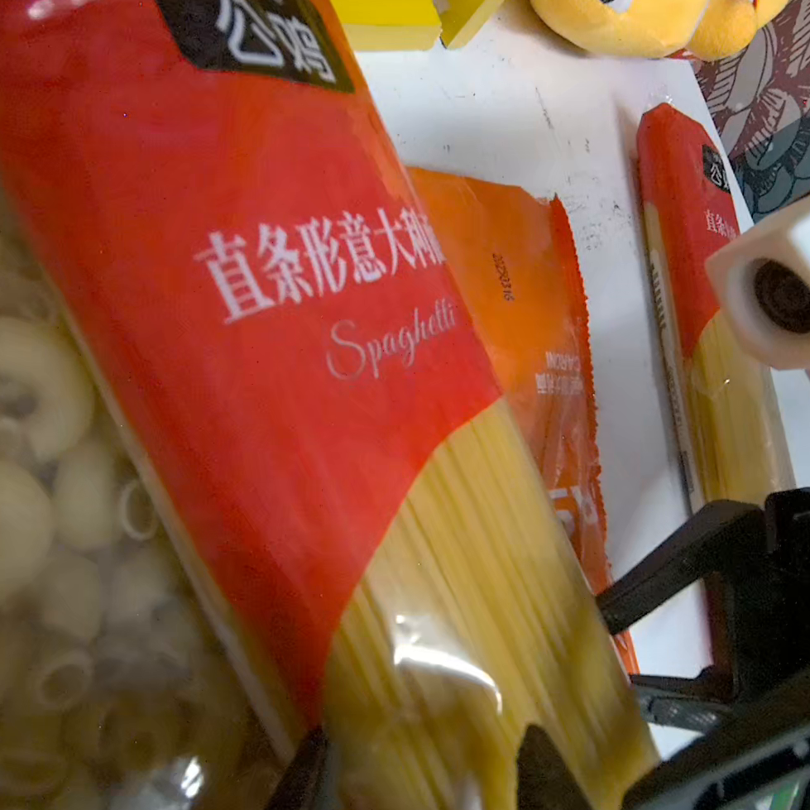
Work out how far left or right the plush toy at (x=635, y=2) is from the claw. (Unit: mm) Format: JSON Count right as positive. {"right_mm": 98}
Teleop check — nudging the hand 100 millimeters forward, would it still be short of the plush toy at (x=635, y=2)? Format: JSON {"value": true}
